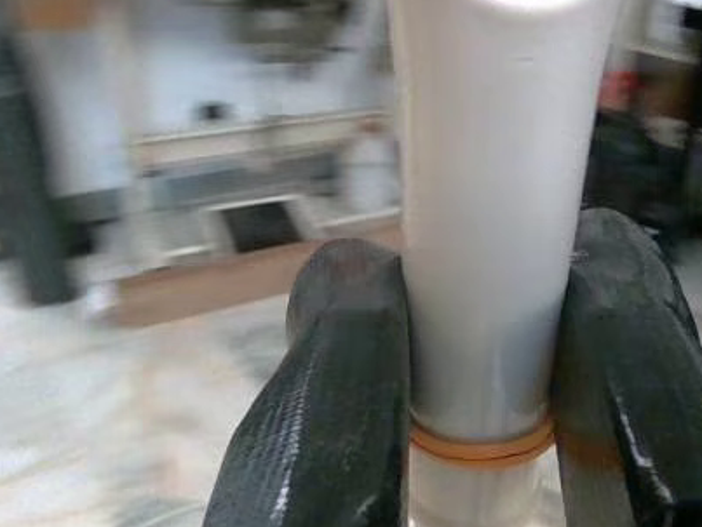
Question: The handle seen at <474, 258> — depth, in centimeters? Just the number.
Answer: 8

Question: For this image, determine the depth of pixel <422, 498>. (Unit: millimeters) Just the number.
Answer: 104

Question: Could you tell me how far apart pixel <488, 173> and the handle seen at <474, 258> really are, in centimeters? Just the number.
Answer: 1

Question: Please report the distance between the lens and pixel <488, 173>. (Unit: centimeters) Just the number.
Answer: 7

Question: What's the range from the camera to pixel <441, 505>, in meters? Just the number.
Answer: 0.10

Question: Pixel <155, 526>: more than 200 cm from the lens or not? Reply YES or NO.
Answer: NO.

